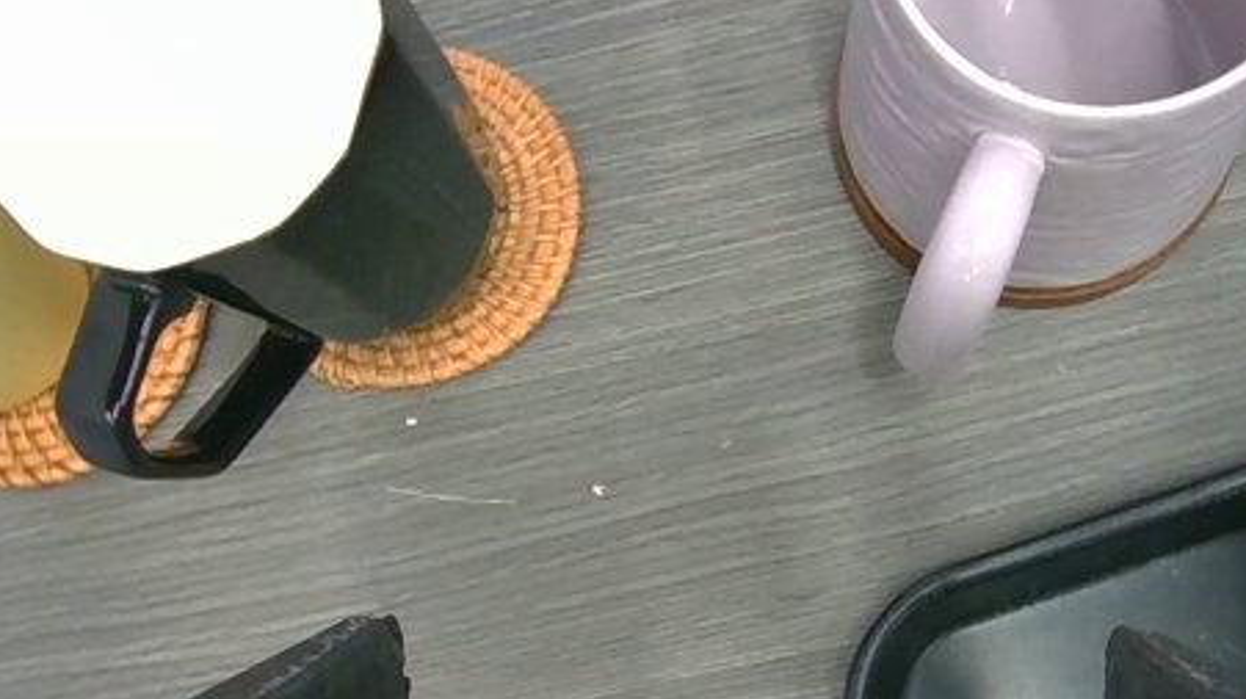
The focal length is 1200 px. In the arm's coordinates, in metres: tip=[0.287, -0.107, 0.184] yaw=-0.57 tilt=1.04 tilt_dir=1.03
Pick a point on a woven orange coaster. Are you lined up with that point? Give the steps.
Woven orange coaster: at (523, 145)
Spot straight below the gripper: (786, 682)
Gap right in the picture ≈ -0.072 m
Gap up in the picture ≈ 0.145 m
Picture right, in the arm's axes = (cos(yaw), sin(yaw)) = (cos(-0.57), sin(-0.57)) = (0.842, -0.540)
Picture up, in the arm's axes = (-sin(yaw), cos(yaw)) = (0.540, 0.842)
Move = gap right × picture right + gap up × picture up = -0.072 × (0.842, -0.540) + 0.145 × (0.540, 0.842) = (0.018, 0.161) m
Goal = tip + move = (0.287, -0.107) + (0.018, 0.161) = (0.305, 0.054) m
Distance to move = √(0.018² + 0.161²) = 0.162 m
Lined up (within 0.02 m)? 0.162 ≥ 0.02, so no
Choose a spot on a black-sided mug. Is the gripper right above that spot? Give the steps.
Black-sided mug: at (205, 95)
Spot straight below the gripper: (786, 682)
Gap right in the picture ≈ -0.102 m
Gap up in the picture ≈ 0.102 m
Picture right, in the arm's axes = (cos(yaw), sin(yaw)) = (cos(-0.57), sin(-0.57)) = (0.842, -0.540)
Picture up, in the arm's axes = (-sin(yaw), cos(yaw)) = (0.540, 0.842)
Move = gap right × picture right + gap up × picture up = -0.102 × (0.842, -0.540) + 0.102 × (0.540, 0.842) = (-0.031, 0.141) m
Goal = tip + move = (0.287, -0.107) + (-0.031, 0.141) = (0.256, 0.034) m
Distance to move = √((-0.031)² + 0.141²) = 0.144 m
Lined up (within 0.02 m)? 0.144 ≥ 0.02, so no
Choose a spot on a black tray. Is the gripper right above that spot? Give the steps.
Black tray: at (979, 669)
Spot straight below the gripper: (786, 682)
Gap right in the picture ≈ 0.051 m
Gap up in the picture ≈ 0.004 m
Picture right, in the arm's axes = (cos(yaw), sin(yaw)) = (cos(-0.57), sin(-0.57)) = (0.842, -0.540)
Picture up, in the arm's axes = (-sin(yaw), cos(yaw)) = (0.540, 0.842)
Move = gap right × picture right + gap up × picture up = 0.051 × (0.842, -0.540) + 0.004 × (0.540, 0.842) = (0.045, -0.024) m
Goal = tip + move = (0.287, -0.107) + (0.045, -0.024) = (0.332, -0.131) m
Distance to move = √(0.045² + (-0.024)²) = 0.051 m
Lined up (within 0.02 m)? 0.051 ≥ 0.02, so no
